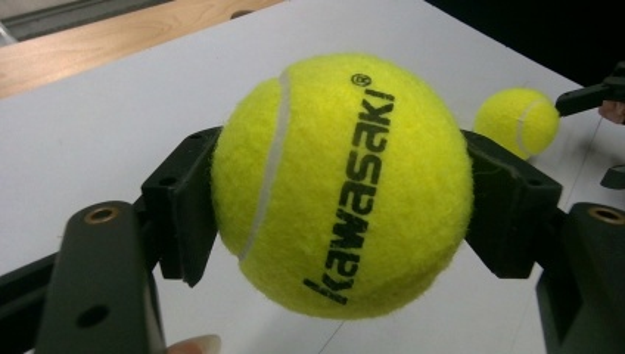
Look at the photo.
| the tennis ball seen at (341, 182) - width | 6.6 centimeters |
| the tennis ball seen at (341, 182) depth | 6.8 centimeters |
